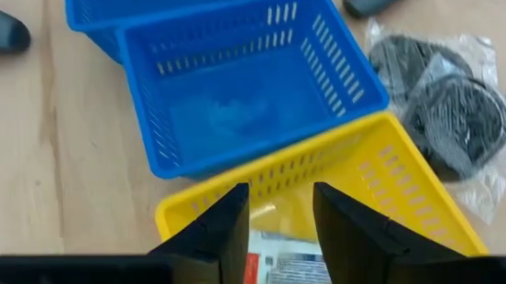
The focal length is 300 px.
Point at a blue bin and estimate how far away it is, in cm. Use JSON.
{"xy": [251, 74], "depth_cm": 25.3}
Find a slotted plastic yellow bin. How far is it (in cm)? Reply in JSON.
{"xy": [363, 157], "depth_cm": 20.9}
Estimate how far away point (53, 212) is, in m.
0.201
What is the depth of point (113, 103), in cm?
23.7
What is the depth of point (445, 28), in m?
0.293
